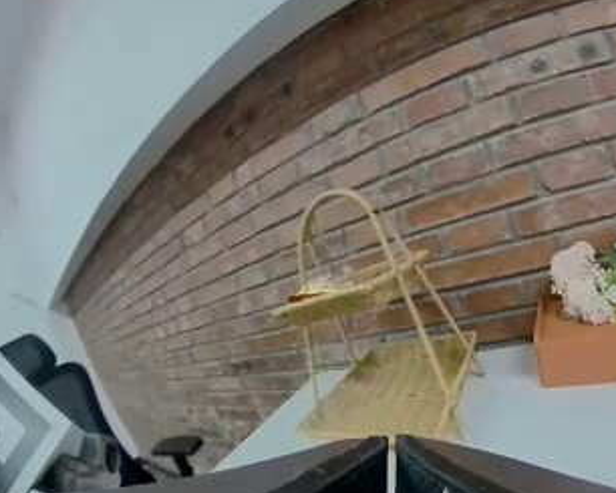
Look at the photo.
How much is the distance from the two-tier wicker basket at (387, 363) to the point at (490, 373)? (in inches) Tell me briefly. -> Roughly 7.7 inches in a straight line.
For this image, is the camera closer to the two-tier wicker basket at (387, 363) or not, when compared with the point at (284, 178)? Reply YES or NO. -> YES.
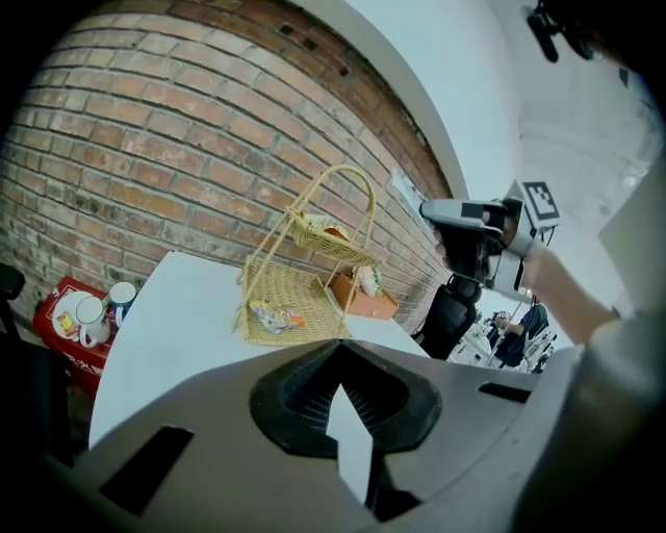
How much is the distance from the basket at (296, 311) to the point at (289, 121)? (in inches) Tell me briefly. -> Roughly 16.9 inches in a straight line.
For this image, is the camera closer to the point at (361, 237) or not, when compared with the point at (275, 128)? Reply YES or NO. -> NO.
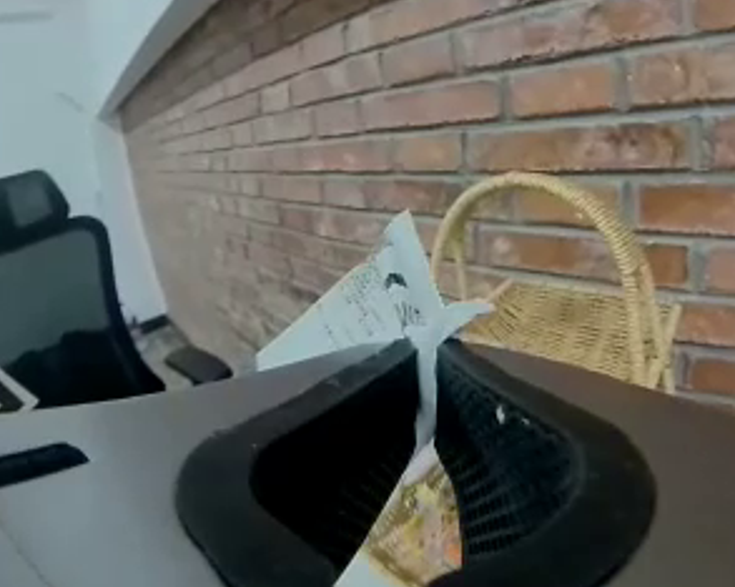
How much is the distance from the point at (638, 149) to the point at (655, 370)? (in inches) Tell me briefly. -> Roughly 7.8 inches in a straight line.
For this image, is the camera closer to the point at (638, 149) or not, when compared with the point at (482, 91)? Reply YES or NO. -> YES.
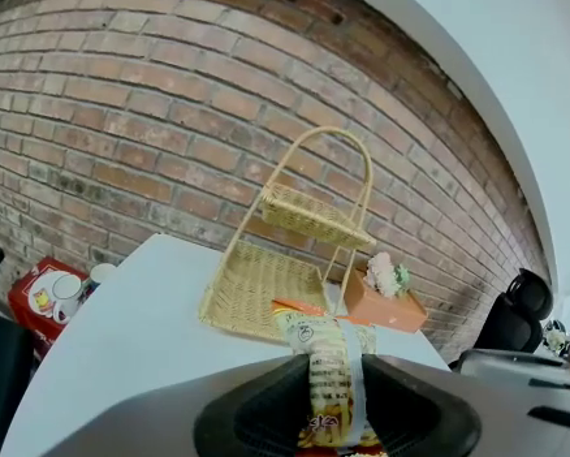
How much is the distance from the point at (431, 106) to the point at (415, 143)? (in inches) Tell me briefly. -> Roughly 4.8 inches in a straight line.
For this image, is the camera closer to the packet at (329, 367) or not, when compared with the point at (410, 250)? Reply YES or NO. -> YES.
